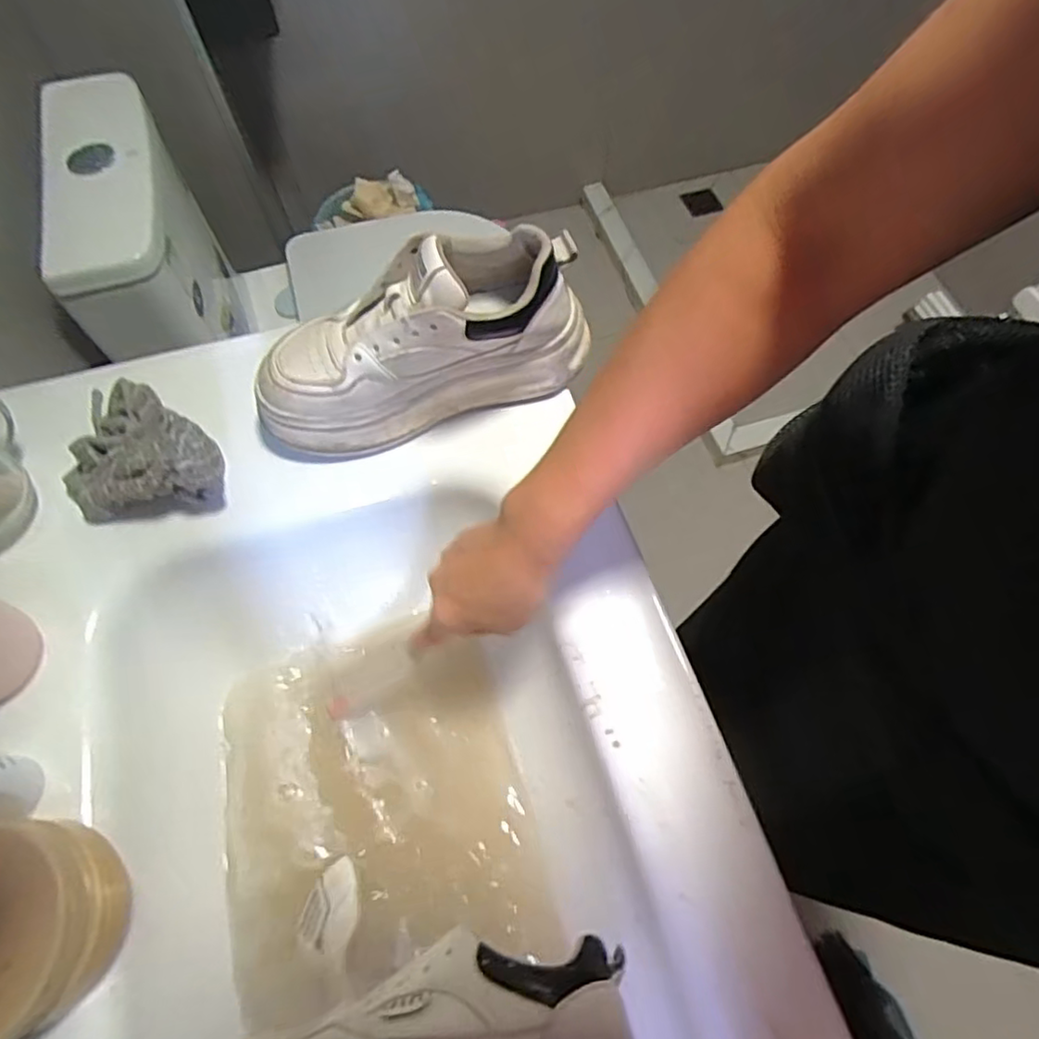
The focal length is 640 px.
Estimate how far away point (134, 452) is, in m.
0.45
